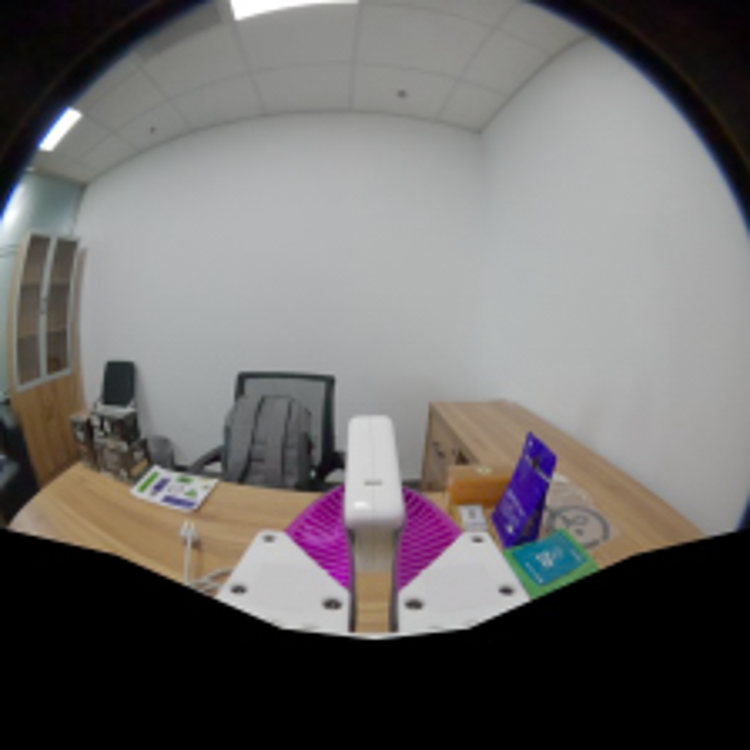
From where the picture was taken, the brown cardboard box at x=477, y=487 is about 53 centimetres away.
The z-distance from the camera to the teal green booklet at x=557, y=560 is 32 centimetres.
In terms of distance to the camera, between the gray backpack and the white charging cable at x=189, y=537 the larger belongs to the gray backpack.
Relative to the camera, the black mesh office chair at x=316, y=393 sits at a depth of 113 centimetres.
